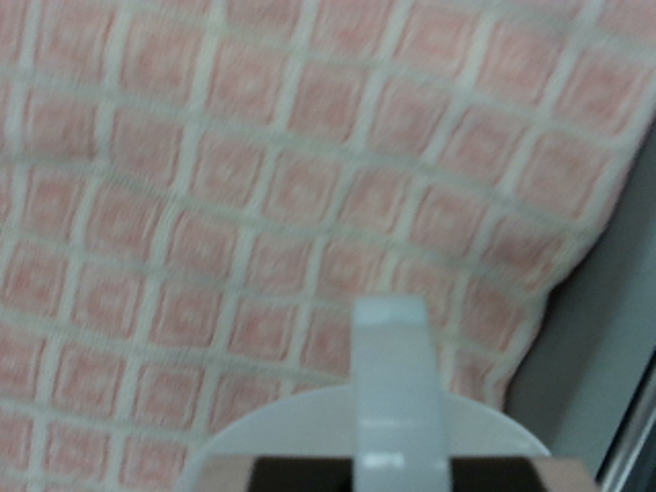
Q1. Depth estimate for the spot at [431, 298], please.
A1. 7.1 in.

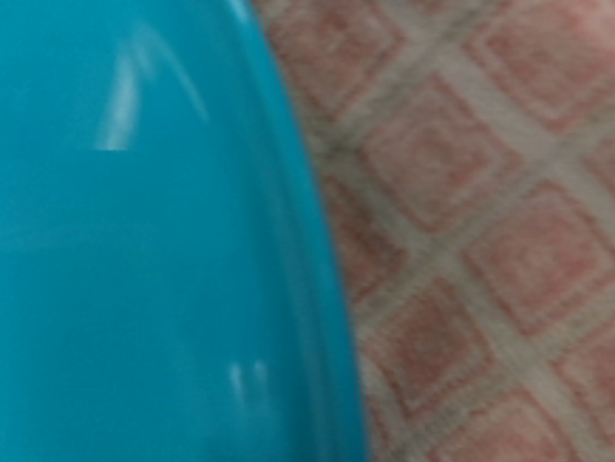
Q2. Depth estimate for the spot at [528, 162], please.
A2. 4.7 in.

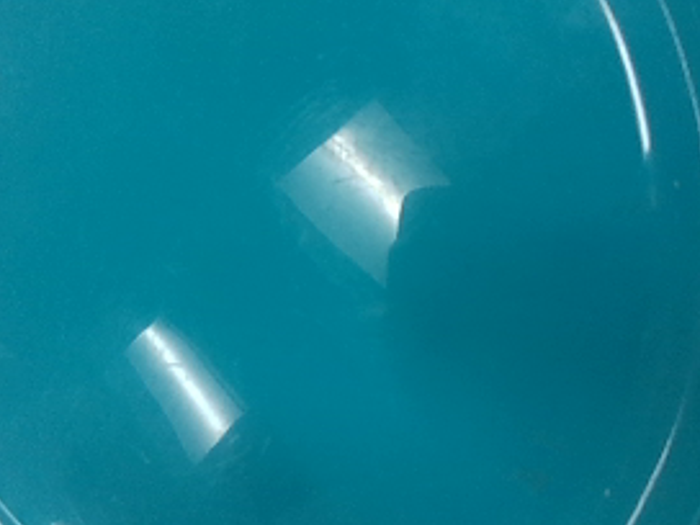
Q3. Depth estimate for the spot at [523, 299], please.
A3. 4.3 in.

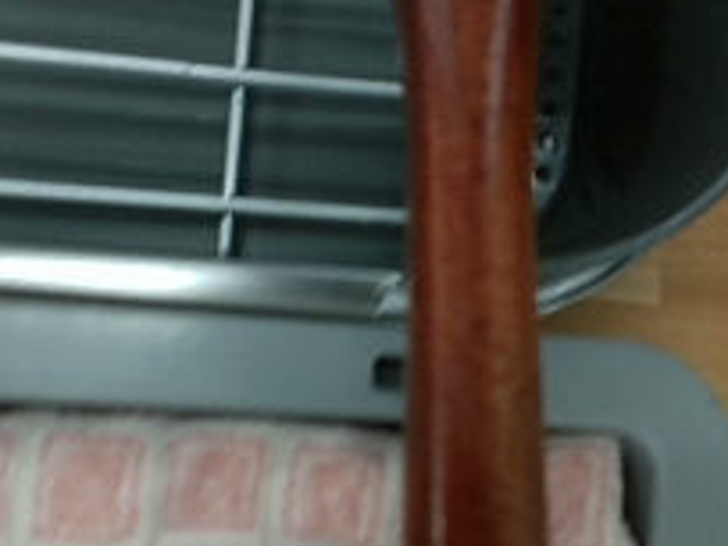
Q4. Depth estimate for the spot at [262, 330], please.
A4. 7.3 in.

